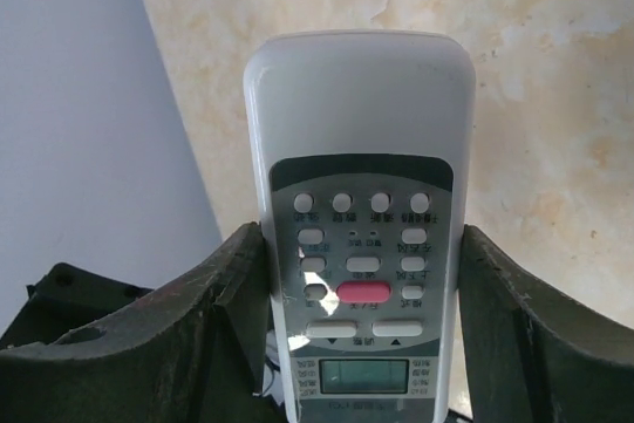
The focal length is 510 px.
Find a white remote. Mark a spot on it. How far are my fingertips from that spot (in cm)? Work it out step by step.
Where the fingertips would meet: at (366, 234), depth: about 14.9 cm
White remote: at (356, 95), depth: about 11.6 cm
Ahead = object depth - fingertip depth = 11.6 - 14.9 = -3.3 cm
Right of the fingertips: about -0.1 cm
Down from the fingertips: about -3.6 cm
Distance = sqrt(ahead^2 + right^2 + down^2) = sqrt((-3.3)^2 + (-0.1)^2 + (-3.6)^2) = 4.9 cm
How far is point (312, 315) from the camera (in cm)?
14.2
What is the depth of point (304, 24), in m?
0.392
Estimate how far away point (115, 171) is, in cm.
69.3
